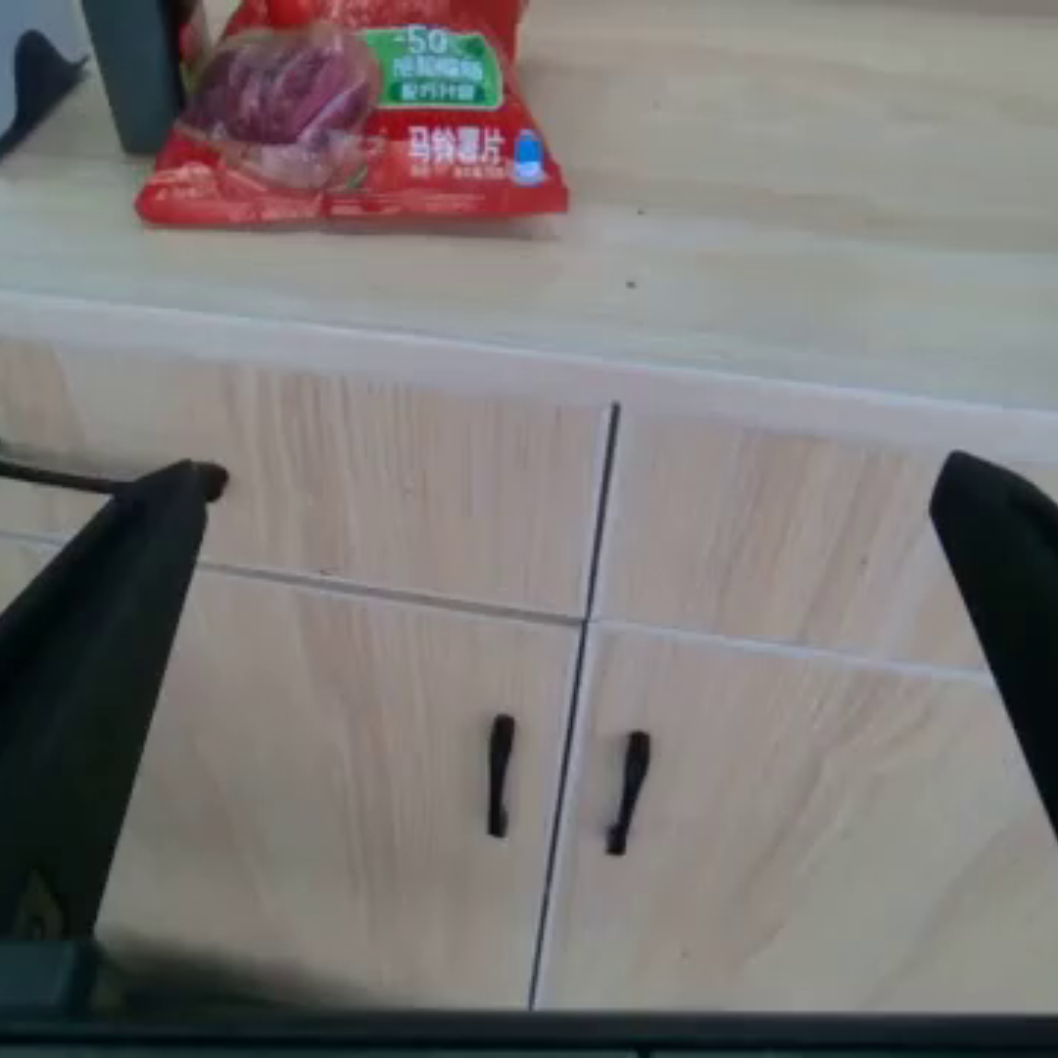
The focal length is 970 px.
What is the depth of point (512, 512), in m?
0.413
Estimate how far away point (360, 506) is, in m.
0.422
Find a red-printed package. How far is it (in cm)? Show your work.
Location: (354, 119)
Opposite edges: (183, 114), (524, 104)
Size in the image = sqrt((524 - 183)^2 + (114 - 104)^2) = 341 px
Physical size: about 13.9 cm
Distance = focal length * physical size / size in the image = 970 * 13.9 / 341 = 39.5 cm
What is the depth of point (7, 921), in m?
0.071
